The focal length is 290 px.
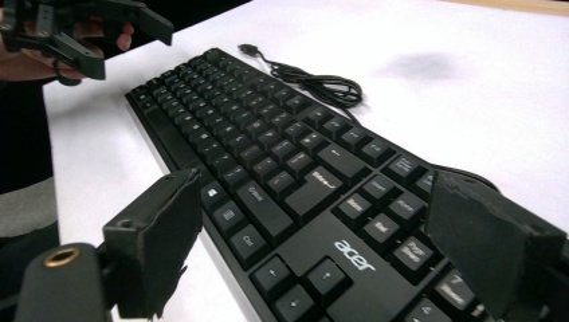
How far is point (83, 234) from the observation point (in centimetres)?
21.5

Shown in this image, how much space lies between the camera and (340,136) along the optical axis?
208 millimetres

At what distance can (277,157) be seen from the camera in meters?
0.204

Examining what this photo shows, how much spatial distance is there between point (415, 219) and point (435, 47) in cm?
23.7

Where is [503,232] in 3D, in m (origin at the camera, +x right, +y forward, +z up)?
(0.050, 0.065, -0.016)

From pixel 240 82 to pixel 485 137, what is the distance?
0.214 m

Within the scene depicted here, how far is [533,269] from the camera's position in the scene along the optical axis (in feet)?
0.200

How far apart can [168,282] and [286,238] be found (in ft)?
0.313

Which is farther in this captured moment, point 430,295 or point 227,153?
point 227,153

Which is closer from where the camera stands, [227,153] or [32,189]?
[227,153]

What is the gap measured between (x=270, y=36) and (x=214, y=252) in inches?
13.02

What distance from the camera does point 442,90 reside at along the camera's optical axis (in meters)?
0.253

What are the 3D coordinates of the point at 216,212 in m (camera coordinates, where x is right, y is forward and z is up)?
(-0.042, 0.181, -0.032)

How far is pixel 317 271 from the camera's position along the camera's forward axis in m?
0.142

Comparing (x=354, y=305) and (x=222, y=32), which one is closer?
(x=354, y=305)

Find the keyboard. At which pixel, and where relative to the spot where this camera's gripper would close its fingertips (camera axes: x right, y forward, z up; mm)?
(281, 153), offset (-11, 92, 12)

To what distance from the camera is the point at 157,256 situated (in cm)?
6.7

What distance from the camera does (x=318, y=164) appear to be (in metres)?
0.195
